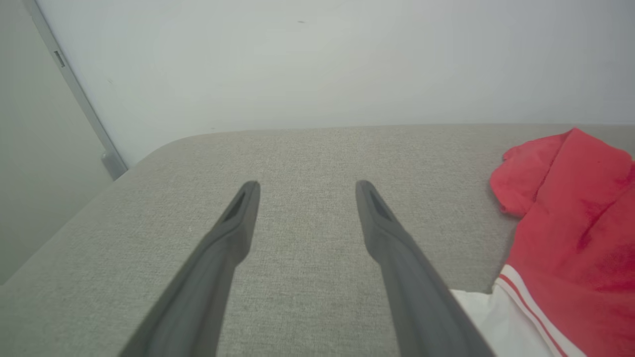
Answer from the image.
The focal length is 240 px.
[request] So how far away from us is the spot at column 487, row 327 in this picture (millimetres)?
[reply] 155 millimetres
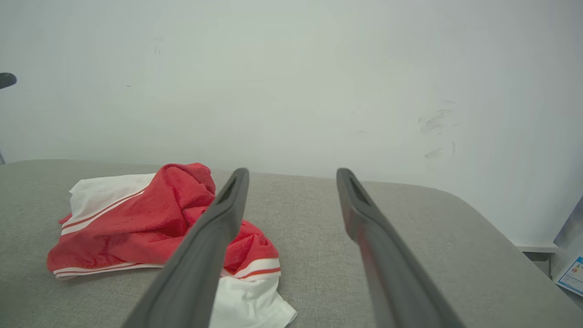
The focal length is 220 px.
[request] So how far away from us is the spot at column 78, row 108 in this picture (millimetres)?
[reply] 654 millimetres
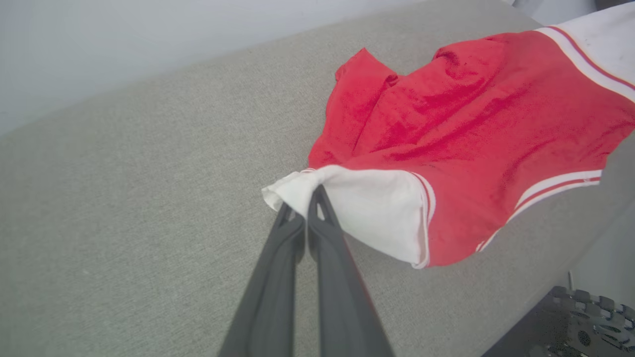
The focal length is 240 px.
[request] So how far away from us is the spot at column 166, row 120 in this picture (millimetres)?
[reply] 322 millimetres
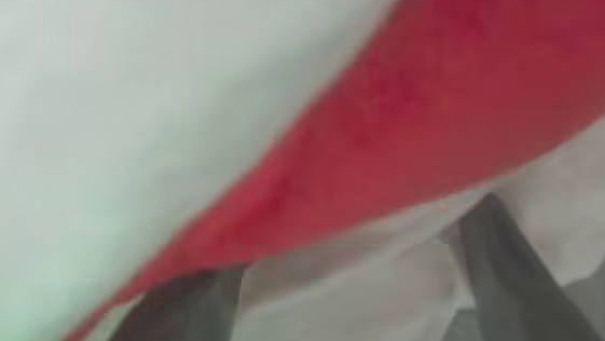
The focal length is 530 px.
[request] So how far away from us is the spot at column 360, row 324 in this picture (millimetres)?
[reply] 104 millimetres
